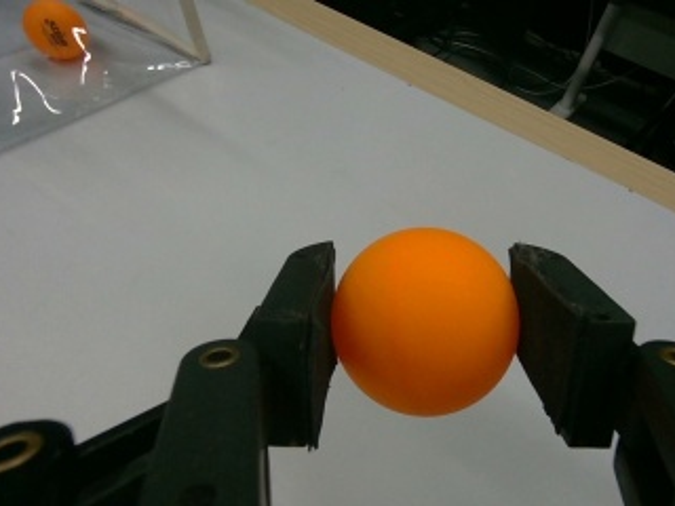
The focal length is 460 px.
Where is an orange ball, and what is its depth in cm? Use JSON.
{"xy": [425, 317], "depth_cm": 8.0}
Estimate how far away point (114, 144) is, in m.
0.301
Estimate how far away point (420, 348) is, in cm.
7.9
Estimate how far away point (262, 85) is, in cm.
36.8
